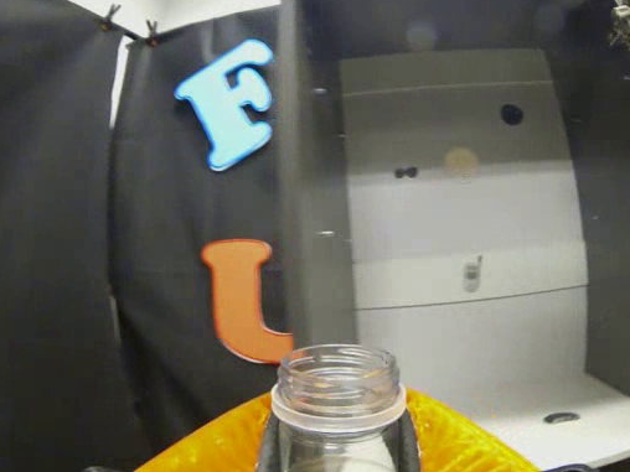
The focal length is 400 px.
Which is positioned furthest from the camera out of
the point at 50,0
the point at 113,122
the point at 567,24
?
the point at 113,122

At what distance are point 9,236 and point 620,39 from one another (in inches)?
42.90

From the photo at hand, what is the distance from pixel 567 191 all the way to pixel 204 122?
833 mm

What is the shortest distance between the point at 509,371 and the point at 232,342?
0.580 meters

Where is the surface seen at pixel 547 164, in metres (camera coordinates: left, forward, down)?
(-0.344, 0.507, -0.118)

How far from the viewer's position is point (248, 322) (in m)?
0.839

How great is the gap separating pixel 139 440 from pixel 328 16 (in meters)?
1.138

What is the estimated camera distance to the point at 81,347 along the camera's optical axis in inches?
31.06

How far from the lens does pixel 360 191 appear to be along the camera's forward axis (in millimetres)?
567

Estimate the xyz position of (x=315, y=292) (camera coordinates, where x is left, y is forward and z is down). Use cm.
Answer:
(0.0, 29.2, 4.8)

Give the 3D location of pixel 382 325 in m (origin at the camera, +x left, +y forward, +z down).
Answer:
(-0.094, 0.544, 0.145)

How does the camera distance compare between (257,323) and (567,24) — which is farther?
(257,323)

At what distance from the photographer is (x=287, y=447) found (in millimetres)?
100

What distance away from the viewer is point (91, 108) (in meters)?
0.880

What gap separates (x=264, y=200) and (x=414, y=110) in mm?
427

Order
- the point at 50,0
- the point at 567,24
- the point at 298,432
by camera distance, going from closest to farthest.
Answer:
the point at 298,432 → the point at 567,24 → the point at 50,0

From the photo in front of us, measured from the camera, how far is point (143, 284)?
2.986 ft

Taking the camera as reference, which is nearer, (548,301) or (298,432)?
(298,432)

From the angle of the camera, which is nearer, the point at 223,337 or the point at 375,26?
the point at 375,26

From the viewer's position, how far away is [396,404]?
0.105 meters

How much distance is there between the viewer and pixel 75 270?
0.817m

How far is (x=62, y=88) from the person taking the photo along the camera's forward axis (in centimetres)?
78.9

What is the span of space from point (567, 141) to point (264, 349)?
2.420ft
